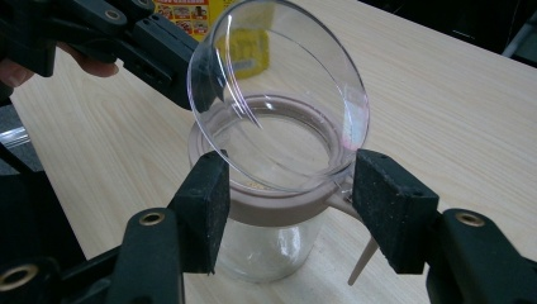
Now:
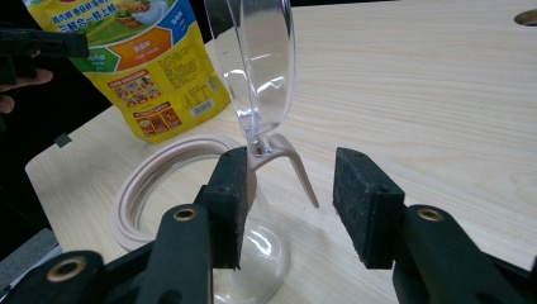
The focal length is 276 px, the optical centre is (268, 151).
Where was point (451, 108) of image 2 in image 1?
[487, 160]
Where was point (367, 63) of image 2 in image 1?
[412, 85]
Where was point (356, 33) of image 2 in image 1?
[401, 49]
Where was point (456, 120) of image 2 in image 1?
[492, 174]
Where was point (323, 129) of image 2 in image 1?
[367, 137]
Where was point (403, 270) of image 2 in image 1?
on the gripper
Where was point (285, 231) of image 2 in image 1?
[326, 230]
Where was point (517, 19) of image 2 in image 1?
out of view
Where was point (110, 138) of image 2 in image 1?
hidden
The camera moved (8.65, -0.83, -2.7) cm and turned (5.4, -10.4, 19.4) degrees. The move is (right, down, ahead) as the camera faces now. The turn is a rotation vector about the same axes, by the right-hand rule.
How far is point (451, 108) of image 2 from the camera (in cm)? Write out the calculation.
Same point in image 1: (487, 160)
Lens distortion: small
With the camera's turn undone = (487, 160) rotated by (-5.4, 10.4, -19.4) degrees = (574, 94)
Shift in x = 574 − 451 = 123 px
Pixels from centre = 574 − 268 = 306 px
Depth = (focal length × move right − pixels from centre × move ahead) / shift = (276 × 8.65 − 306 × (-2.7)) / 123 = (2387.4 − (-826.2)) / 123 = 3213.6 / 123 = 26.1 cm
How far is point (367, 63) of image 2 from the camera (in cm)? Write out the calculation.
Same point in image 1: (412, 85)
Lens distortion: small
With the camera's turn undone = (412, 85) rotated by (-5.4, 10.4, -19.4) degrees = (447, 50)
Shift in x = 447 − 367 = 80 px
Pixels from centre = 447 − 268 = 179 px
Depth = (focal length × move right − pixels from centre × move ahead) / shift = (276 × 8.65 − 179 × (-2.7)) / 80 = (2387.4 − (-483.3)) / 80 = 2870.7 / 80 = 35.9 cm
